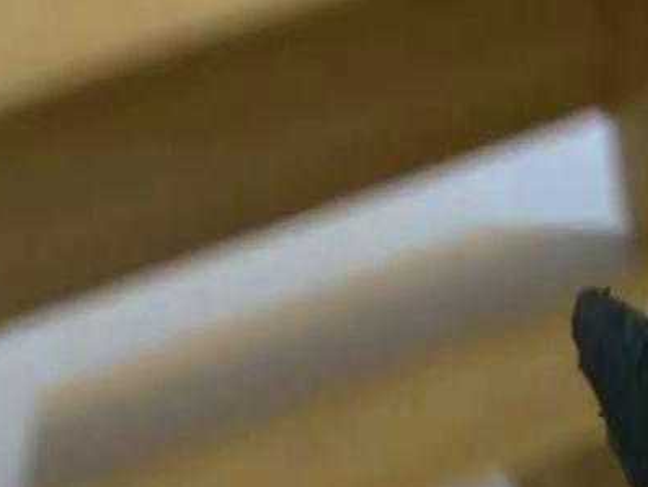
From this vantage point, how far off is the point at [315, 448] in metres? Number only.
0.576
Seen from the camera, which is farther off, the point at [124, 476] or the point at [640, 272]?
point at [640, 272]
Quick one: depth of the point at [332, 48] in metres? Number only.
0.760
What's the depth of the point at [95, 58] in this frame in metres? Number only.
0.376
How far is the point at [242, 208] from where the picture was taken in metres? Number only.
0.750
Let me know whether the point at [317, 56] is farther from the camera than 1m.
no
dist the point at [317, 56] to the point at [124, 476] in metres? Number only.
0.359
